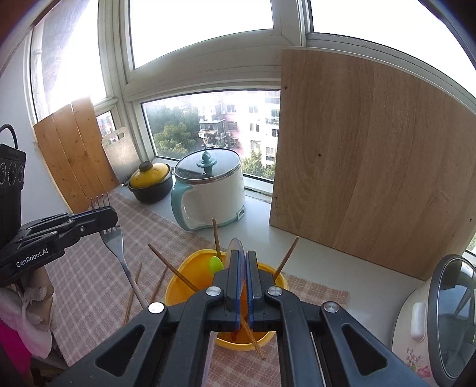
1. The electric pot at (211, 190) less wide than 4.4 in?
No.
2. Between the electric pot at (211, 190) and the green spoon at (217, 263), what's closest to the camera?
The green spoon.
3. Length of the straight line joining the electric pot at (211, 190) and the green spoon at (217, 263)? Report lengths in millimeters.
209 mm.
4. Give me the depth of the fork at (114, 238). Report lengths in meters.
0.155 m.
